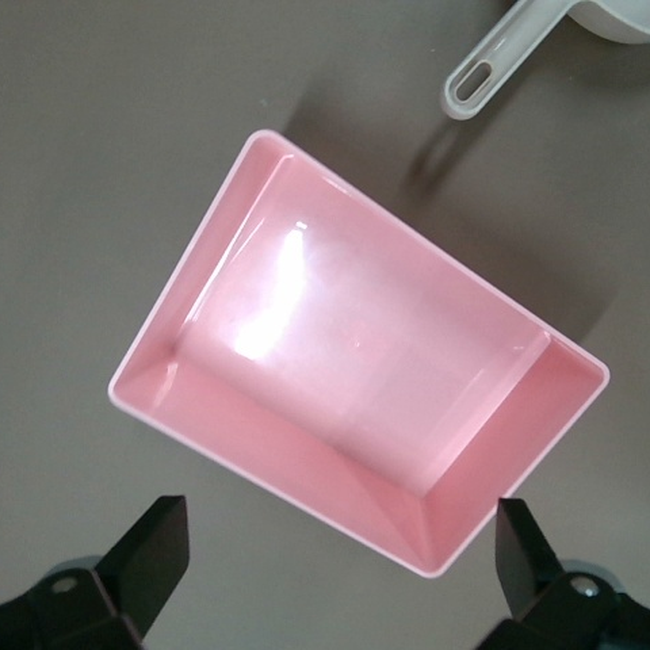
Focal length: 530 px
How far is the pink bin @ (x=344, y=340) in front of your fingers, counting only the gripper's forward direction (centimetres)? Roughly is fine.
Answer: 34 centimetres
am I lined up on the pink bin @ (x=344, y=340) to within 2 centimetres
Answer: No
